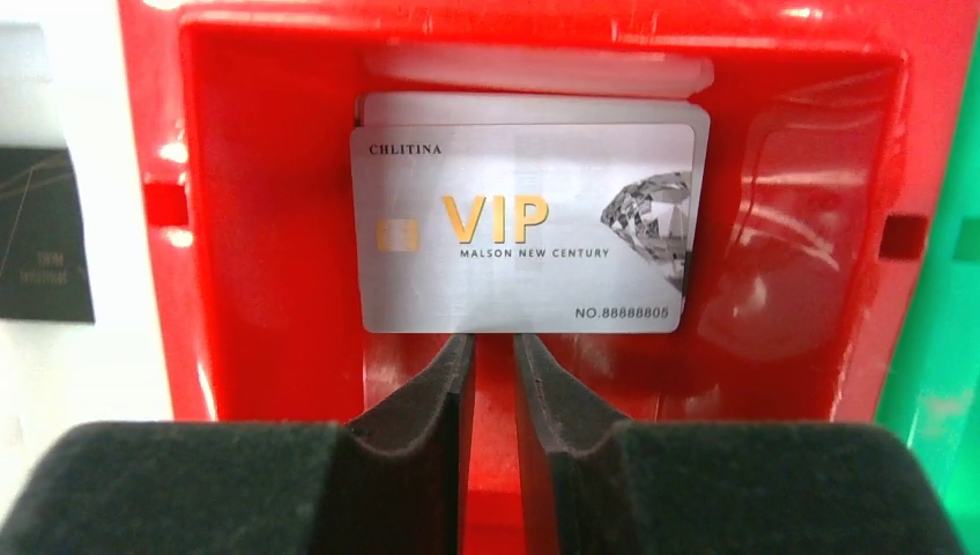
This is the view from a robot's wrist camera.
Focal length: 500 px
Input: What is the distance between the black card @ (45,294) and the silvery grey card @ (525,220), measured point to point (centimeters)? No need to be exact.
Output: 16 centimeters
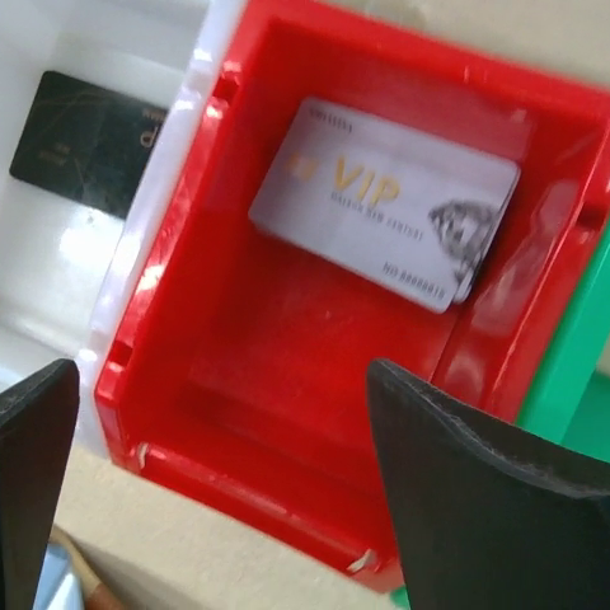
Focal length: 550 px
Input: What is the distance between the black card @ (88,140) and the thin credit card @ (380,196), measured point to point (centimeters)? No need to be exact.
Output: 14 centimeters
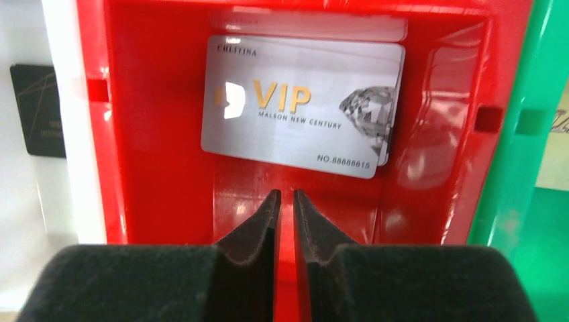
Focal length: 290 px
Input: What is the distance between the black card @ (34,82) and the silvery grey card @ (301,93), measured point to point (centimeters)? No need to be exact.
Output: 16 centimeters
